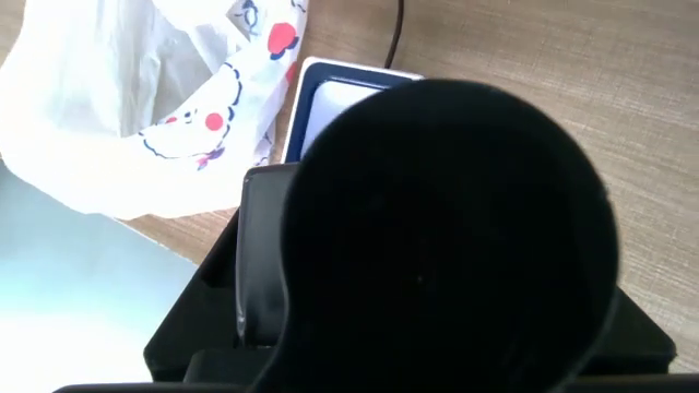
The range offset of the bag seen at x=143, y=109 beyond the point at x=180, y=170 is 9 centimeters.
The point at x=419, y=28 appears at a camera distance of 31 centimeters.
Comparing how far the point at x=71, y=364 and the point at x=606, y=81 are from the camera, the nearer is the point at x=606, y=81.
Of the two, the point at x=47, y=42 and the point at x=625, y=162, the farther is the point at x=47, y=42.
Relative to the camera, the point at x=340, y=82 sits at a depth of 25 centimeters.
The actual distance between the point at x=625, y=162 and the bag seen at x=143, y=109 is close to 44 centimeters.
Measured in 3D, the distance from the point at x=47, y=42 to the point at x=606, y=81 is 48 centimeters.
